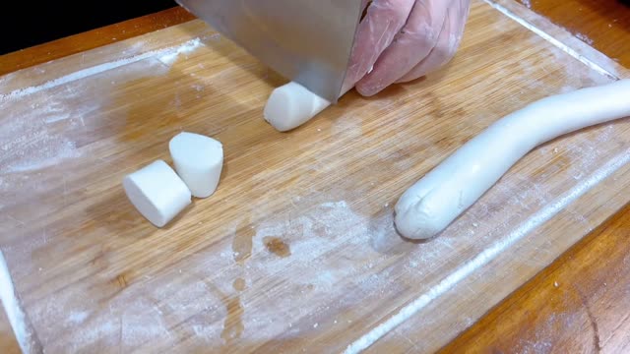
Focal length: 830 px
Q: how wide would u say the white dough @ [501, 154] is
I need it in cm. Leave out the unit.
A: 2.9
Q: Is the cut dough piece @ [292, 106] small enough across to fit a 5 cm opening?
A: Yes
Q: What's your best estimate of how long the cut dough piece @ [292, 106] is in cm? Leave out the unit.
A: 4.3
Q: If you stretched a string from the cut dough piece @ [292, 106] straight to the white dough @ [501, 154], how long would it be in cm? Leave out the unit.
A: 14.0
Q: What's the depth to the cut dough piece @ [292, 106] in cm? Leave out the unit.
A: 54.9
